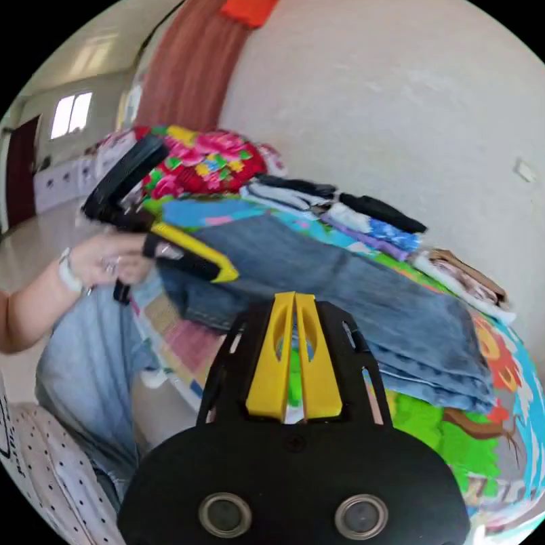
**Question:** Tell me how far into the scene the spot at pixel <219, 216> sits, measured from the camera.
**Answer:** Somewhere near 73.7 cm.

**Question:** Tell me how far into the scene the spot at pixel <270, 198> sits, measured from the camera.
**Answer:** Somewhere near 103.3 cm.

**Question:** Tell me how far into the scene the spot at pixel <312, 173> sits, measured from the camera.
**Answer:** Somewhere near 134.8 cm.

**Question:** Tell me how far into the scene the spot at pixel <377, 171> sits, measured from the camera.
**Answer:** Somewhere near 107.2 cm.

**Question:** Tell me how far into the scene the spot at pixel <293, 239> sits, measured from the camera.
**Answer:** Somewhere near 56.6 cm.

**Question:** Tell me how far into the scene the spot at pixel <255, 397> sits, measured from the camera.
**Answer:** Somewhere near 5.8 cm.

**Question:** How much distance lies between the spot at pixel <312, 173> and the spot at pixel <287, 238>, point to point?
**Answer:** Roughly 106.3 cm.

